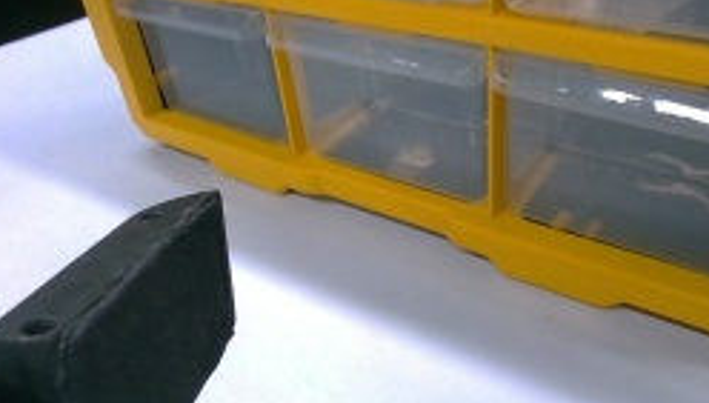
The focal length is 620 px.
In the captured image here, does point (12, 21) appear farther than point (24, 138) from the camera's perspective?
Yes

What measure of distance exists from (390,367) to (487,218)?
8.0 cm

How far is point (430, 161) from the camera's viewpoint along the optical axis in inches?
11.61

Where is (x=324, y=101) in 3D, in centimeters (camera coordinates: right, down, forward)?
(-1.4, -5.1, 31.8)

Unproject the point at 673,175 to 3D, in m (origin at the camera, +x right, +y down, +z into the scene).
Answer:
(0.120, -0.010, 0.219)

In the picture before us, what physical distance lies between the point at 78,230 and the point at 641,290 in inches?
11.45

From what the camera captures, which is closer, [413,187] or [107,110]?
[413,187]

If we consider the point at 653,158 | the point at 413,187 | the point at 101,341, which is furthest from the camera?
the point at 413,187

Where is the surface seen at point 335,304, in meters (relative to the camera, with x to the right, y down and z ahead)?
(-0.007, 0.046, 0.285)

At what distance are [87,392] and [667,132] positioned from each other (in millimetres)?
191

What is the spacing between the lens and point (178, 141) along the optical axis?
1.311 feet

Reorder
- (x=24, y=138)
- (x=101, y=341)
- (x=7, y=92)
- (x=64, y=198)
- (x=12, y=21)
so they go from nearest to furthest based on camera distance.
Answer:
(x=101, y=341), (x=64, y=198), (x=24, y=138), (x=7, y=92), (x=12, y=21)

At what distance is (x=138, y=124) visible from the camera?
16.50 inches

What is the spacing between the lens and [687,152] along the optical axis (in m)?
0.211

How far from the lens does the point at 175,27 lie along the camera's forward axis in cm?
34.3

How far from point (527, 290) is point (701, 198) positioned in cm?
8.7

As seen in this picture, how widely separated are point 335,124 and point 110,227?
0.451ft

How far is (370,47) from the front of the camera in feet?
0.879

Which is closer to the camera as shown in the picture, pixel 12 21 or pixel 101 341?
pixel 101 341

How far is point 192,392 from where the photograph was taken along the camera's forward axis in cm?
9.0

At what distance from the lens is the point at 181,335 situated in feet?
0.283

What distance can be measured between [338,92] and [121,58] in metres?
0.157

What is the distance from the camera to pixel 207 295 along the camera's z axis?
9.3 centimetres
